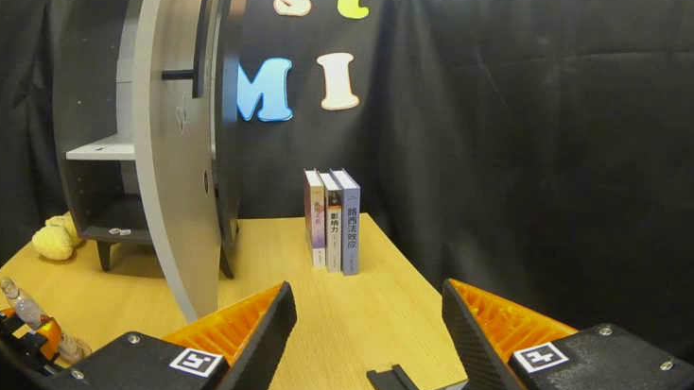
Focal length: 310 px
What's the depth to point [335, 236]? No need to be exact.
68 centimeters

How far is point [585, 327] from where the picture was taken? No need to be exact.
56 centimeters

Work out how far point [576, 42] is from point [275, 110]. No need to be exact.
111 centimeters

What's the camera's distance to point [355, 191]? No need to be exact.
61 centimeters

